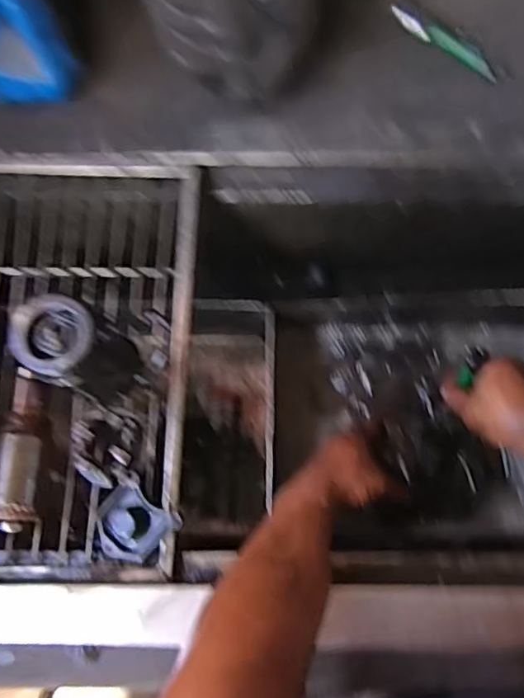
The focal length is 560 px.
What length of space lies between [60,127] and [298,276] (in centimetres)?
32.2

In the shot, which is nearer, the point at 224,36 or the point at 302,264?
the point at 224,36

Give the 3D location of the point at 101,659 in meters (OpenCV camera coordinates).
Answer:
(-0.143, 0.279, 0.486)

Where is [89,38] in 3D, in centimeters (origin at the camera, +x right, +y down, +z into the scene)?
(-18.1, -32.9, 65.8)

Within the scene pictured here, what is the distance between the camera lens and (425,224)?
2.301 ft

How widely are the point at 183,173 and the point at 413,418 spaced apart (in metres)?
0.38

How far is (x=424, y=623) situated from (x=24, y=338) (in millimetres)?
409

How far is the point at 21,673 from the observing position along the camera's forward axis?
1.557ft

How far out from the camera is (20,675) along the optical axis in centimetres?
47.4

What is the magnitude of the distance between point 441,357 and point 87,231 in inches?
17.22

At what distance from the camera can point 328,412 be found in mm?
682

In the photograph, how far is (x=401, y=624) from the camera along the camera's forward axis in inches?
17.83

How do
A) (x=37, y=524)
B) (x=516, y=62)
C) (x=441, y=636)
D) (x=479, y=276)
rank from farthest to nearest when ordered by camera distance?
(x=479, y=276) > (x=516, y=62) > (x=37, y=524) > (x=441, y=636)

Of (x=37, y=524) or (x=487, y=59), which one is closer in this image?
(x=37, y=524)

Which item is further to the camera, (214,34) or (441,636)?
(214,34)

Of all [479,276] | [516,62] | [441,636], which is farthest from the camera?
[479,276]

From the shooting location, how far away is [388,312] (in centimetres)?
72.4

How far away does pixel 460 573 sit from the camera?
48.3cm

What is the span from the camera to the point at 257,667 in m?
0.34

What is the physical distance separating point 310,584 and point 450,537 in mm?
259

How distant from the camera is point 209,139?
0.62m

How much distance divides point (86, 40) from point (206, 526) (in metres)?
0.57

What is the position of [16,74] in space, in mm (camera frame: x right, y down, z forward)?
(-247, -275, 630)
